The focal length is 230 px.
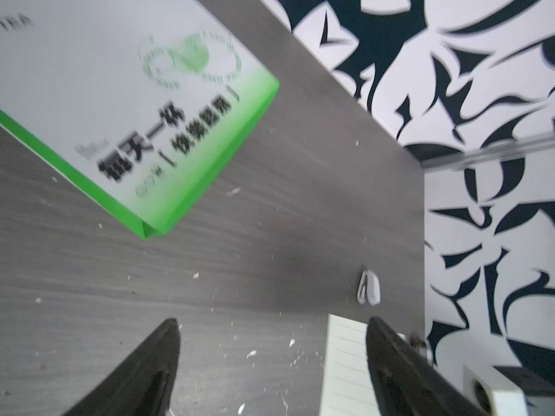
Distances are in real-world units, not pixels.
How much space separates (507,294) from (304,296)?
0.604 meters

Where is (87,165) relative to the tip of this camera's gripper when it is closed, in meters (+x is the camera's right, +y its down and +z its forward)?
(-0.133, -0.076, 0.063)

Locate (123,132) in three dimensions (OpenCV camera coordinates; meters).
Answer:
(-0.120, -0.056, 0.175)

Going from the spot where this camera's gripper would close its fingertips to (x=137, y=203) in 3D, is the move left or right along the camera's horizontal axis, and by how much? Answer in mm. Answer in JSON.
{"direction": "left", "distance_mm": 101}

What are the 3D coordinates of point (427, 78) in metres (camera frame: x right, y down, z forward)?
(0.344, -0.280, 0.538)

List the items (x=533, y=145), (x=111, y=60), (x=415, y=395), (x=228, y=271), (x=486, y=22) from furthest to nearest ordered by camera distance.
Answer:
1. (x=533, y=145)
2. (x=486, y=22)
3. (x=228, y=271)
4. (x=111, y=60)
5. (x=415, y=395)

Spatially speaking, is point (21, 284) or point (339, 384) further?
point (339, 384)

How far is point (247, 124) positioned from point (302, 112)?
245 mm

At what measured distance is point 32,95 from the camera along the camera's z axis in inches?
6.19

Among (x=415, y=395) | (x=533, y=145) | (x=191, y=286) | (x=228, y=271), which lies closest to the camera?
(x=415, y=395)

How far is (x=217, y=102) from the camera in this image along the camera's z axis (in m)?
0.217

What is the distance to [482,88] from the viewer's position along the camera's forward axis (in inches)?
21.50

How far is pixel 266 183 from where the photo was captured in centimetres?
37.1

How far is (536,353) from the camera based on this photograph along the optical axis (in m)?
0.577

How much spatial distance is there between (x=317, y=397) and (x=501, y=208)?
708mm

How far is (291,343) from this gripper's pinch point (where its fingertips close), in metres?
0.314

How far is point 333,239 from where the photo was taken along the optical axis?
46.4 centimetres

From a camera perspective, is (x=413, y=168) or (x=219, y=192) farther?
(x=413, y=168)

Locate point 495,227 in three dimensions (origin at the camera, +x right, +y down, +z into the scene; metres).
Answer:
(0.620, 0.052, 0.688)

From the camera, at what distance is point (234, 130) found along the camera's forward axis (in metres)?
0.219

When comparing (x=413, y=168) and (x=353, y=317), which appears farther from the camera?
(x=413, y=168)

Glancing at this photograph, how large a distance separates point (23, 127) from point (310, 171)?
375 millimetres

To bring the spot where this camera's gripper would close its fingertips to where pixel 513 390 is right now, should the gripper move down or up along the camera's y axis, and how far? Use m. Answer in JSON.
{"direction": "down", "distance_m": 0.069}

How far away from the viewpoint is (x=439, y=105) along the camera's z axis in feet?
1.986

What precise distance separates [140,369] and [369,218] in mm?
552

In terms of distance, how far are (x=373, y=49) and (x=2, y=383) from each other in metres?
0.680

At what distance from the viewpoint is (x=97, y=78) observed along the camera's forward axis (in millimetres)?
178
